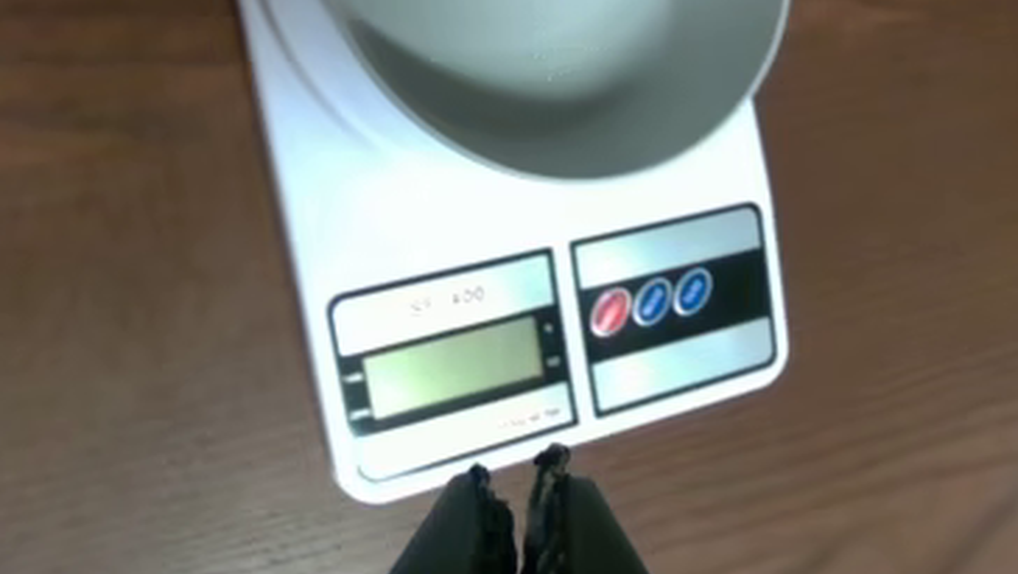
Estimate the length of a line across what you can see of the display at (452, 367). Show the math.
Actual span ≈ 5.1 cm
Edge pixels: (369, 389), (537, 346)
Span in pixels = √((537 − 369)² + (389 − 346)²) = 173 px
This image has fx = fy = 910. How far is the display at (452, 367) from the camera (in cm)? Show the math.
Depth = focal length × actual span ÷ span in pixels = 910 × 5.1 ÷ 173 = 26.8 cm
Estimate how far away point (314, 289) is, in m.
0.247
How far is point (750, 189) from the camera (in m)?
0.294
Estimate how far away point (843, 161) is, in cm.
33.3
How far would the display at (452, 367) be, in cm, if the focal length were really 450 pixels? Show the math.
Depth = focal length × actual span ÷ span in pixels = 450 × 5.1 ÷ 173 = 13.3 cm
